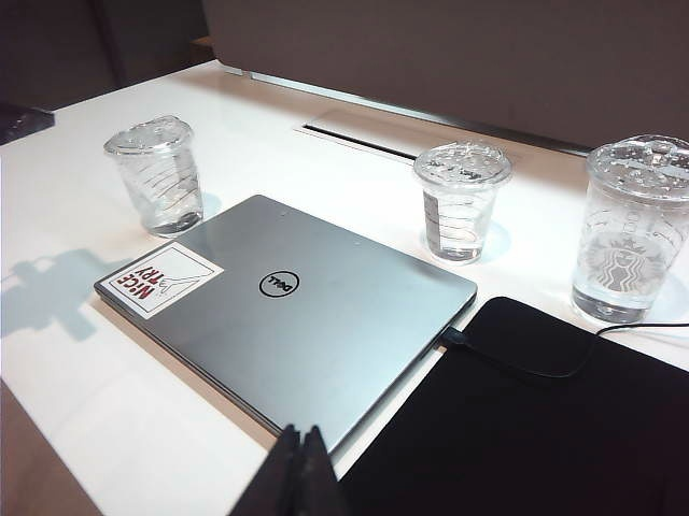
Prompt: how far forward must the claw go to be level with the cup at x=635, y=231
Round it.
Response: About 27 cm.

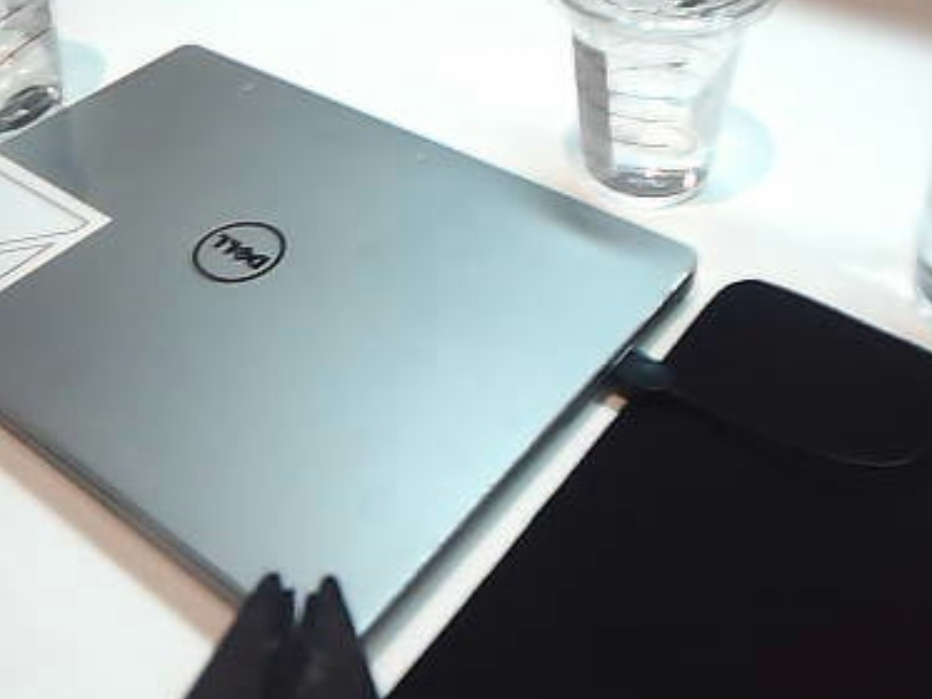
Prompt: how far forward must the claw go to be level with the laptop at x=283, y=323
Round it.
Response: About 29 cm.

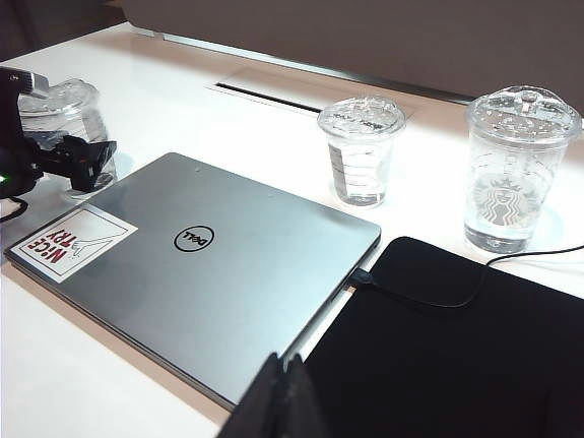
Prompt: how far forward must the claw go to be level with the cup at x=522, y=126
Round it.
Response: About 31 cm.

